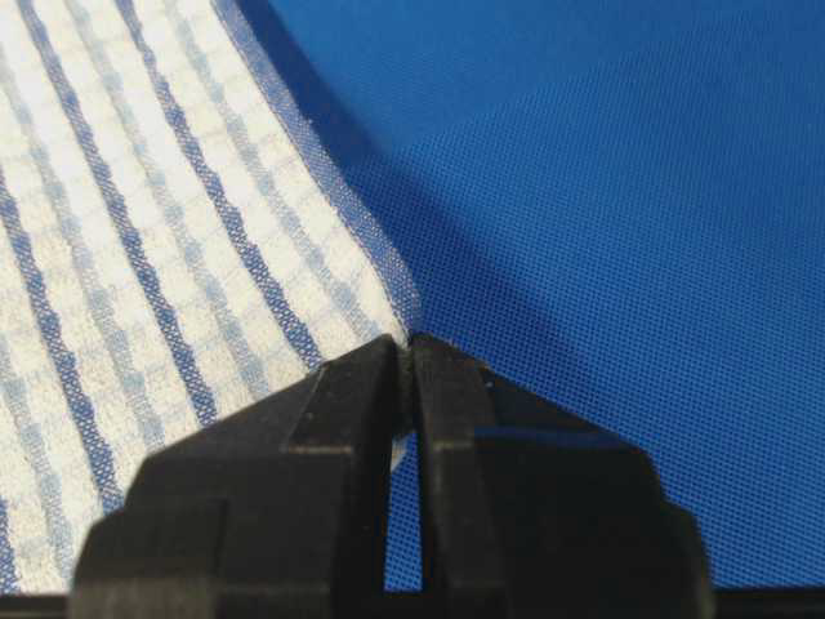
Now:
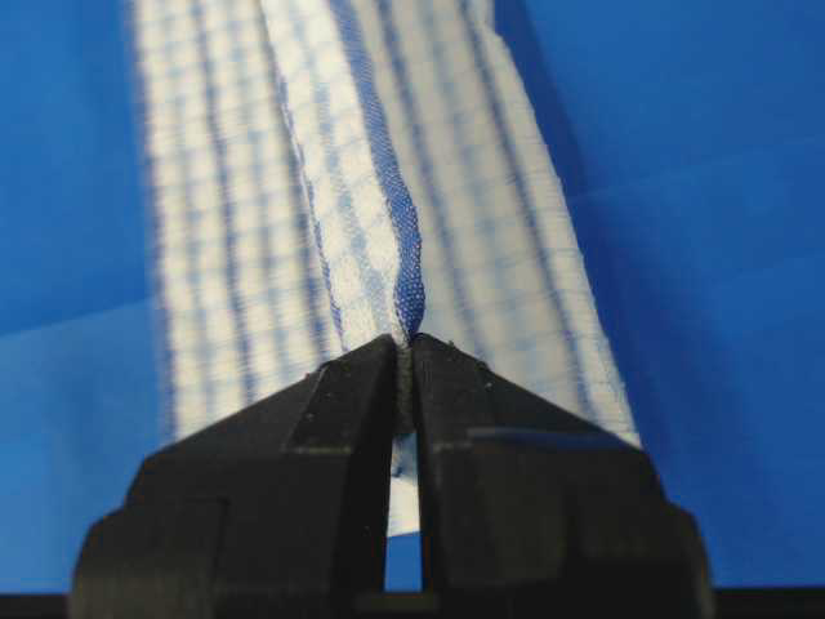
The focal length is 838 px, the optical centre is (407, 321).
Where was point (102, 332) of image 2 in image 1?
out of view
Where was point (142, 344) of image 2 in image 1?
out of view
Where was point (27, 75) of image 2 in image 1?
out of view
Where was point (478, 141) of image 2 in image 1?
out of view
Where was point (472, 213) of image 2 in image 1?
out of view
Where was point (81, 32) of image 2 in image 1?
out of view
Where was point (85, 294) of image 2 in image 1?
out of view
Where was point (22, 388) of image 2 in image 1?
out of view
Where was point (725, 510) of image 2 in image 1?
out of view
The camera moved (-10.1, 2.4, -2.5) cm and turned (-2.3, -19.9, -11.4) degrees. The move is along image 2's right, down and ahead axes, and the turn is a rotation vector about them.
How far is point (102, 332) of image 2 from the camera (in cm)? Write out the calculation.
Same point in image 1: out of view, so can't triangulate
Depth by eye: about 28.3 cm
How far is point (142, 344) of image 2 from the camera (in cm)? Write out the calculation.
Same point in image 1: out of view, so can't triangulate
Depth by eye: about 27.8 cm
